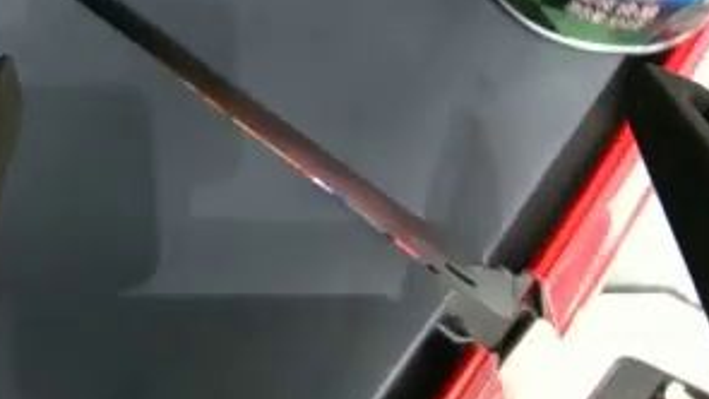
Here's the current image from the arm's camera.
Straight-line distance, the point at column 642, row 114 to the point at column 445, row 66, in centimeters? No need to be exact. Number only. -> 6
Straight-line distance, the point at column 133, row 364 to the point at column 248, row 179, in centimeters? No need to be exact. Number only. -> 4
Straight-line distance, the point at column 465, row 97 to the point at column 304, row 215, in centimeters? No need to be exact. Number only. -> 4
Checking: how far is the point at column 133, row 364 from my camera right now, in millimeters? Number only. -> 158
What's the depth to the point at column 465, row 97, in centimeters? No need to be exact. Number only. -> 17
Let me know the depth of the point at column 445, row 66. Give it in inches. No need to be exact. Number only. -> 7
